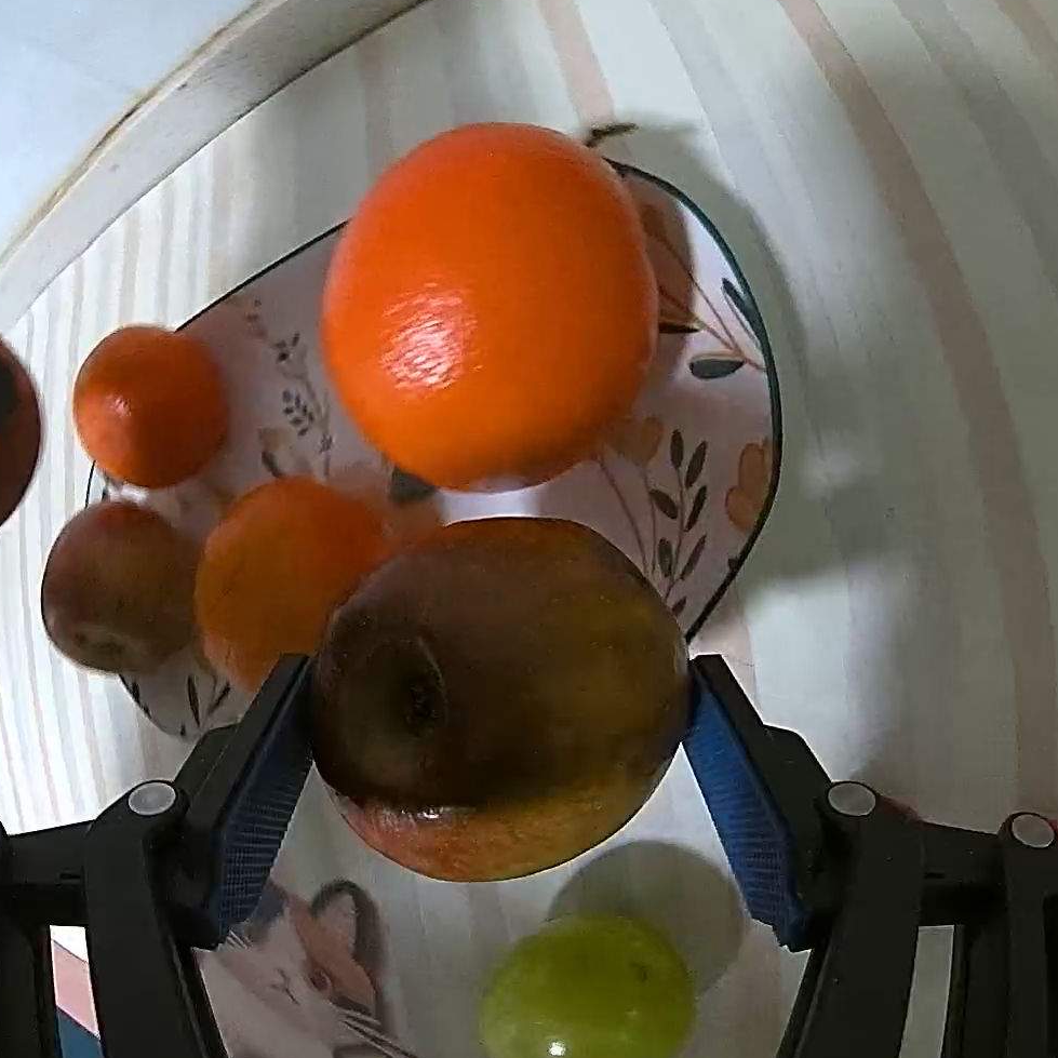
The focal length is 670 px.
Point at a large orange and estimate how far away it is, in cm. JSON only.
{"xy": [489, 293], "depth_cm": 11.8}
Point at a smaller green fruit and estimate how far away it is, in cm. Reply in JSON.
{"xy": [590, 1005], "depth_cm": 12.4}
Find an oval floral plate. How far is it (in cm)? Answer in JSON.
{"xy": [680, 487], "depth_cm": 15.9}
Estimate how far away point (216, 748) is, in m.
0.09
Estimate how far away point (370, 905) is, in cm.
20.5
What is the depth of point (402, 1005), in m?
0.20
